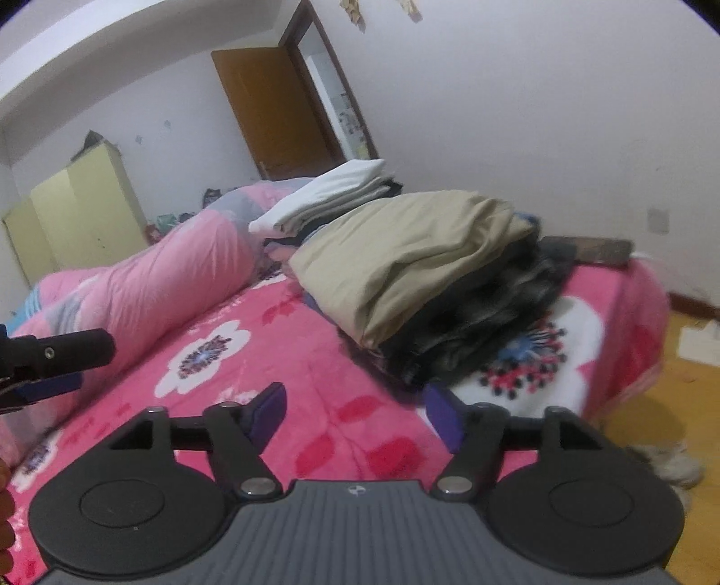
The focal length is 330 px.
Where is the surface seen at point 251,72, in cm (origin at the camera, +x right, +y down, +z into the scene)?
(-81.9, -182.2, 201.9)

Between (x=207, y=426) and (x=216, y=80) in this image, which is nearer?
(x=207, y=426)

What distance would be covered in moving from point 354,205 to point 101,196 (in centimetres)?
219.3

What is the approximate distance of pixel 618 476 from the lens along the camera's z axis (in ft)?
0.156

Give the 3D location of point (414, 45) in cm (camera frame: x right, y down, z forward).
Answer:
(26.5, -123.2, 119.2)

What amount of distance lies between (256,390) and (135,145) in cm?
262.7

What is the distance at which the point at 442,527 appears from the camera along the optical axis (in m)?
0.045

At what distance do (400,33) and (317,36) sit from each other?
1395mm

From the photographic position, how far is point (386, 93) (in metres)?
1.590

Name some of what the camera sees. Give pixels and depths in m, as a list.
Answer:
- bedspread (315, 360): 0.456 m
- beige garment (405, 256): 0.278 m

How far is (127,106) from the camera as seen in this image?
6.014ft

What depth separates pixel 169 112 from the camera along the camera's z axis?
6.657 feet

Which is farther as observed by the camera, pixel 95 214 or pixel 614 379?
pixel 95 214

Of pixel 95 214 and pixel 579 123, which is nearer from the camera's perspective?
pixel 579 123

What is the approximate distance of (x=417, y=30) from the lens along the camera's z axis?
111.3cm

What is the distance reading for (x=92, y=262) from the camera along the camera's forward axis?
1.744 m

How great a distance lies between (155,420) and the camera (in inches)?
2.97

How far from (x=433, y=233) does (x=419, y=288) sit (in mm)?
68
